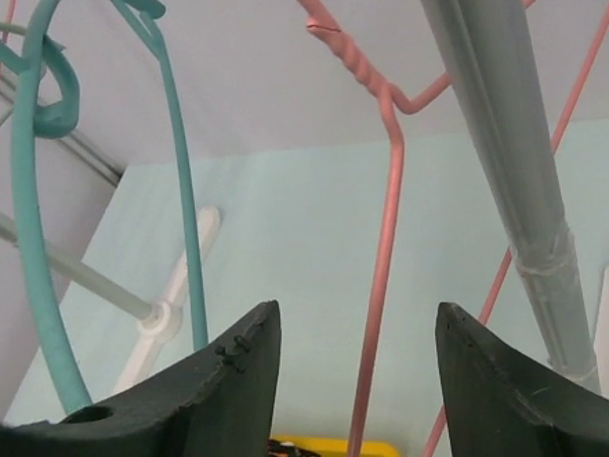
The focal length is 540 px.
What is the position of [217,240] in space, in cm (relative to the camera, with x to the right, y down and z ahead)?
(-13.0, 2.0, 84.1)

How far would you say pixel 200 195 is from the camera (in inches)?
36.17

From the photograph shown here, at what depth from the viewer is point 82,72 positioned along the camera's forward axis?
0.859 meters

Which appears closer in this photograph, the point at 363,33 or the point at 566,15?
the point at 566,15

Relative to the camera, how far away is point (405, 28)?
61.9cm

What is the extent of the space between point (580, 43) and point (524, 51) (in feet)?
1.777

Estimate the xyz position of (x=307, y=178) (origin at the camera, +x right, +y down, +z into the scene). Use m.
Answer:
(0.006, -0.074, 0.824)

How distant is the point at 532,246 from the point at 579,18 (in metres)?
0.488

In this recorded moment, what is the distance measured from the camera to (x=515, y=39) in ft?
0.365

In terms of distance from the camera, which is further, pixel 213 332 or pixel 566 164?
pixel 213 332

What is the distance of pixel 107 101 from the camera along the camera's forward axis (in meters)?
0.906

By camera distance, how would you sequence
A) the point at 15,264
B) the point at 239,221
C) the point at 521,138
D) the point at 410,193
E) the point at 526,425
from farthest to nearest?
1. the point at 15,264
2. the point at 239,221
3. the point at 410,193
4. the point at 521,138
5. the point at 526,425

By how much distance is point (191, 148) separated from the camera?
0.957 m

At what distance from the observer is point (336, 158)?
821 mm

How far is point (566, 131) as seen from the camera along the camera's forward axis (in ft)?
2.150

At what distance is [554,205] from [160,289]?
75.1cm

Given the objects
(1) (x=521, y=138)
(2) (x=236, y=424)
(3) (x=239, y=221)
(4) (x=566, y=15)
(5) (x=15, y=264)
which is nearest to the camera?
(2) (x=236, y=424)

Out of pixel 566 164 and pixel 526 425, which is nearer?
pixel 526 425

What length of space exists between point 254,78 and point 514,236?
2.123 ft

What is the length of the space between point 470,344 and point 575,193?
0.576 metres

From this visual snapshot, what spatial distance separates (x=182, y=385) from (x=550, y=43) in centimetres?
61.2

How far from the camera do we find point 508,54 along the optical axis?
11.2cm

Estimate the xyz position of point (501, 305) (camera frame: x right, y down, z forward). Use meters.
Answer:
(0.217, 0.085, 0.572)
